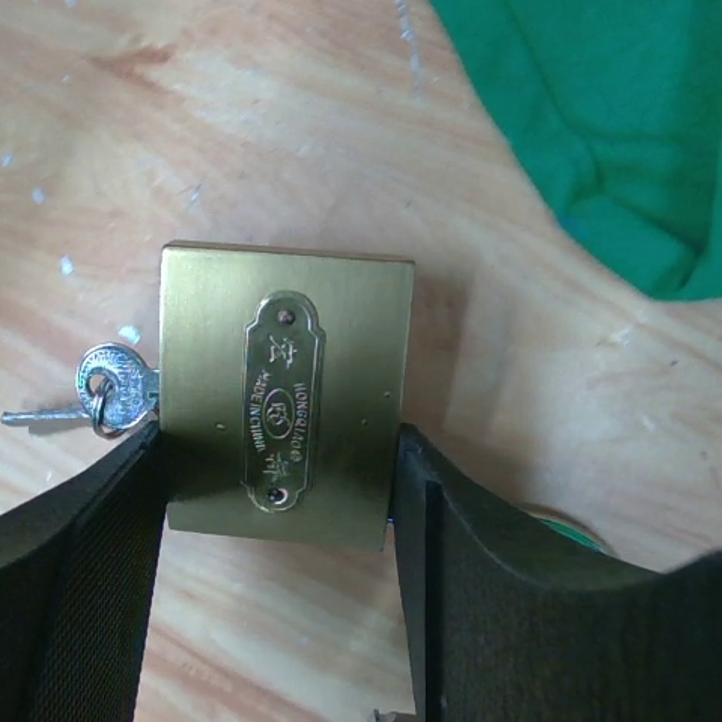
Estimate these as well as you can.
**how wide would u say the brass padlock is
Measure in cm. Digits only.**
5

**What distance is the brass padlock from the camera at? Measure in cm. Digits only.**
13

